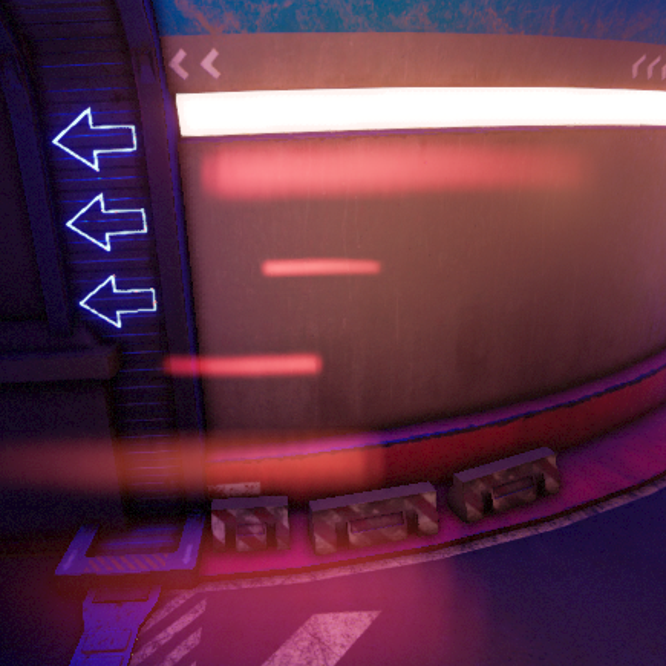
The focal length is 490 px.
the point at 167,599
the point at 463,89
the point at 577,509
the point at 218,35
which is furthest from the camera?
the point at 577,509

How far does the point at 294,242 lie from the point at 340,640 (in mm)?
6834

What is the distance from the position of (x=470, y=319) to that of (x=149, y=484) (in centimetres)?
778

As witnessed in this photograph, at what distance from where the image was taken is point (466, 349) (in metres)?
11.5

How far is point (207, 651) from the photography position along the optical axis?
7708 mm

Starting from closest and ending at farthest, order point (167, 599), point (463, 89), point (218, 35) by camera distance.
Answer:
point (218, 35) → point (167, 599) → point (463, 89)

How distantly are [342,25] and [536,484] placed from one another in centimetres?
974

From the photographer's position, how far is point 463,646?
26.1 feet

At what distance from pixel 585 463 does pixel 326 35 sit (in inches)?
432

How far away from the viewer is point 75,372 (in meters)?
8.38

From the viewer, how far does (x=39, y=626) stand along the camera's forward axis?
7.98m

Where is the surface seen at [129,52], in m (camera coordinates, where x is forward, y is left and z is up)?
(7.36, 3.28, 4.51)

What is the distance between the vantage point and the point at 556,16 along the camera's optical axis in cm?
900

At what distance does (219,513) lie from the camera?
933 cm

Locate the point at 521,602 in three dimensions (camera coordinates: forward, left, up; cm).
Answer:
(877, -308, -446)

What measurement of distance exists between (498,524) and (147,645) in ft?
22.4

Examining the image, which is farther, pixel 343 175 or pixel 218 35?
pixel 343 175

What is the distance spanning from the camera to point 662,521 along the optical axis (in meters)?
10.7

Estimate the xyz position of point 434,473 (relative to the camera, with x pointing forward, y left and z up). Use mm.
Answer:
(11466, -2197, -3123)

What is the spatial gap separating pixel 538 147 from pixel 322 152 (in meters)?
4.82

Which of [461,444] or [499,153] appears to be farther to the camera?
[461,444]

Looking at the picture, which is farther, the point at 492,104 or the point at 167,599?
the point at 492,104

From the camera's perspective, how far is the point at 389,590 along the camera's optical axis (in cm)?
892
